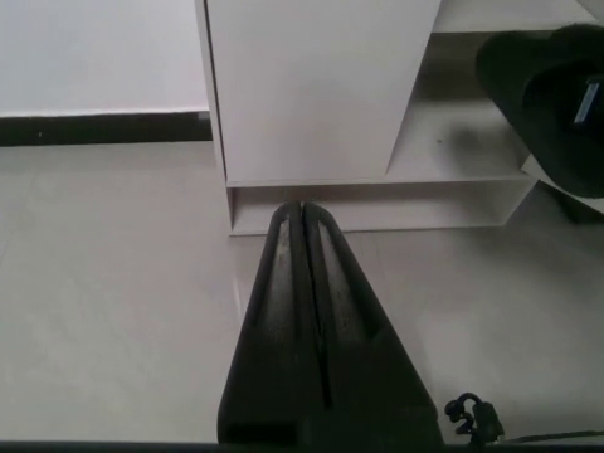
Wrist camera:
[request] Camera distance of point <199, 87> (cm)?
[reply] 72.1
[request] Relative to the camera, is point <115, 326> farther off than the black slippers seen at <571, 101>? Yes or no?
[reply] Yes
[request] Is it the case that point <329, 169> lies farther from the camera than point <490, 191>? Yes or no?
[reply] No
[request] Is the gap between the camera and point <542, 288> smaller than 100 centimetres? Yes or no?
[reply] Yes
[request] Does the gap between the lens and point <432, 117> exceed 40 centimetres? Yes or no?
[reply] Yes
